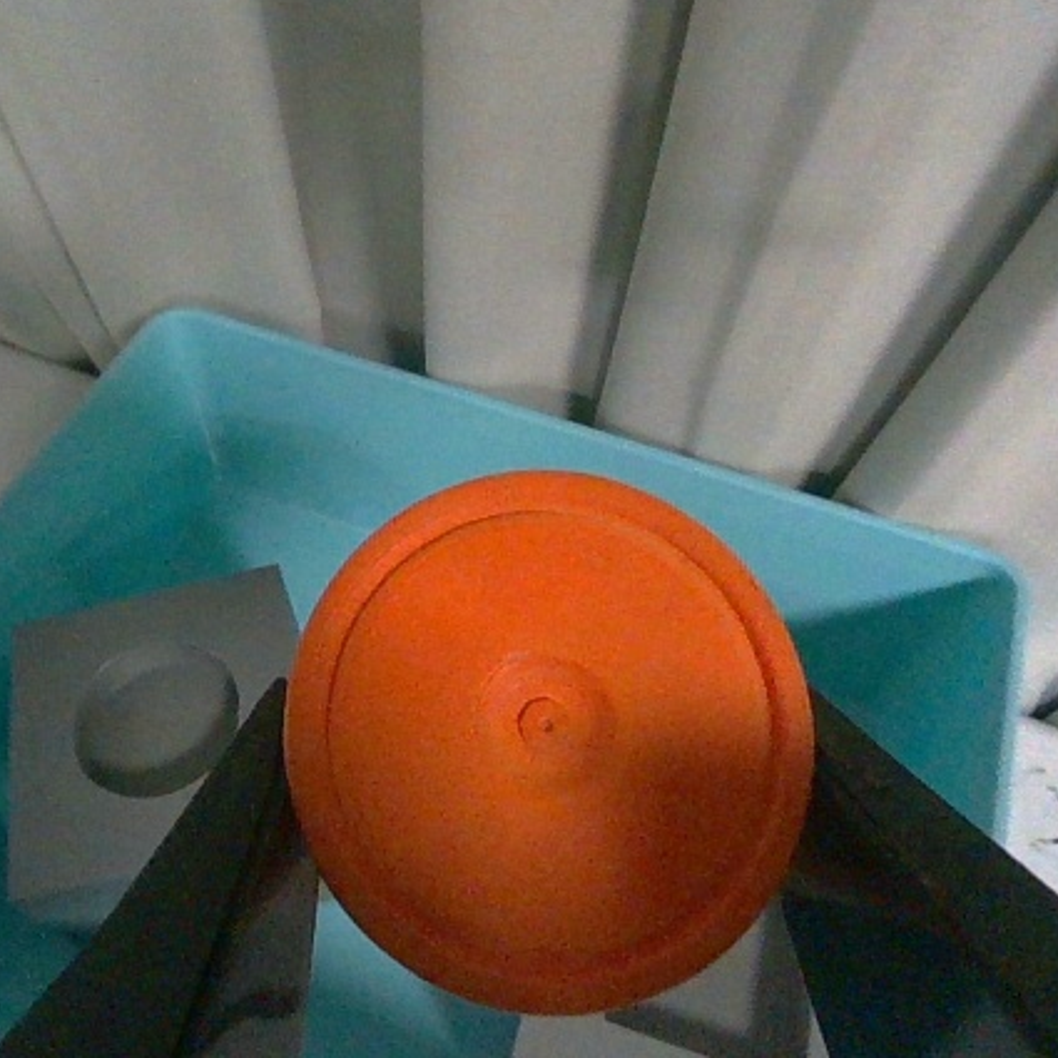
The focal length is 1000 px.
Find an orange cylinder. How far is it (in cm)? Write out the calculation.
Pixel: (546, 807)
Edge pixels: (285, 743), (812, 743)
Size in pixels = 812 − 285 = 527 px
True size ≈ 4.3 cm
Distance = focal length × true size / size in pixels = 1000 × 4.3 / 527 = 8.2 cm
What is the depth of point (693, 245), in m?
0.270
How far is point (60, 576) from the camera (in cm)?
37.1
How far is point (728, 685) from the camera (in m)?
0.083
